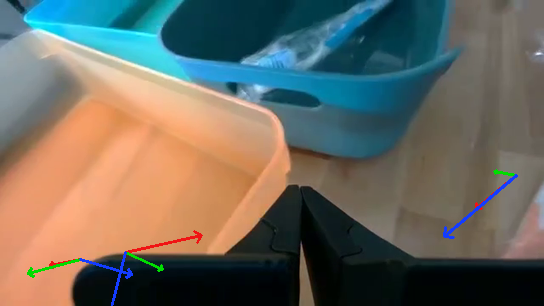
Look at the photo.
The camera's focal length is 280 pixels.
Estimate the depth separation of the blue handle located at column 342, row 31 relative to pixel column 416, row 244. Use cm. Approx. 5.5 centimeters
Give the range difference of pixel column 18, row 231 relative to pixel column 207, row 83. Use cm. Approx. 5.2 centimeters
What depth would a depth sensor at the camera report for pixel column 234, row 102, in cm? Approx. 12.6 centimeters
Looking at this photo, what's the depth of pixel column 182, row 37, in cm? Approx. 16.0 centimeters
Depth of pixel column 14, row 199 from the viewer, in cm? Approx. 21.6 centimeters
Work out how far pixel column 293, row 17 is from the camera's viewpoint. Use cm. Approx. 24.8 centimeters
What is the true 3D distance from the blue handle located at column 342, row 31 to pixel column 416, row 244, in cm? Approx. 14.4 centimeters
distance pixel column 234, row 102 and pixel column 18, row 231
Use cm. Approx. 19.9 centimeters
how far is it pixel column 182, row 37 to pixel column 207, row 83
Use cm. Approx. 3.8 centimeters
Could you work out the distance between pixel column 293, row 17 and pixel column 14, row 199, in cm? Approx. 27.7 centimeters
